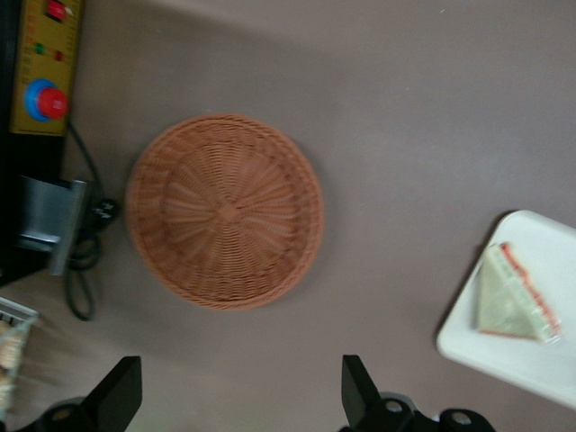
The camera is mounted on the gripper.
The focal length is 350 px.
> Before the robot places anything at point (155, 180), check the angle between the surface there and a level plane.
46°.
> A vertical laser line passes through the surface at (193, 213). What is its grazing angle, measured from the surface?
88°.
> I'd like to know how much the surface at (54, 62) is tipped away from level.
89°.
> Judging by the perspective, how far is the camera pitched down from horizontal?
79°.
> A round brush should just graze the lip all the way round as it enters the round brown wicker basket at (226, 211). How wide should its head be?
27.7cm.
